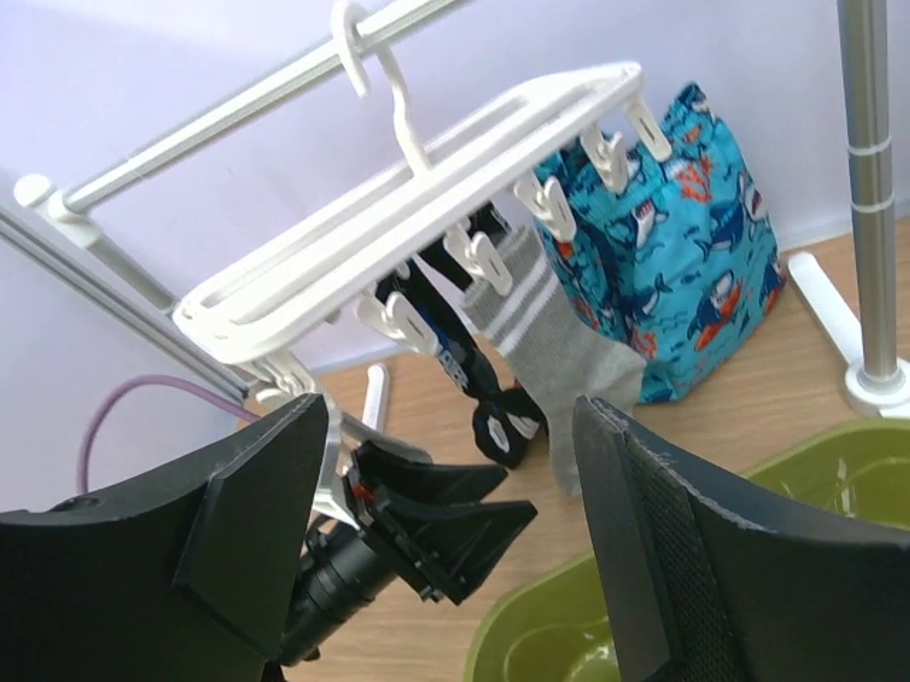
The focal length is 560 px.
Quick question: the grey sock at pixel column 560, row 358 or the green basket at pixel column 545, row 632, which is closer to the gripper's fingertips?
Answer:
grey sock
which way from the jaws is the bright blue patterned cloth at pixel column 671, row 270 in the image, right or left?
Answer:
right
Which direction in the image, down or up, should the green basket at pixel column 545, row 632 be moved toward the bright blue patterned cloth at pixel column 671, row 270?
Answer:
up
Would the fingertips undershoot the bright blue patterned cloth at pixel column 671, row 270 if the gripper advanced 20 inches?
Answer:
No
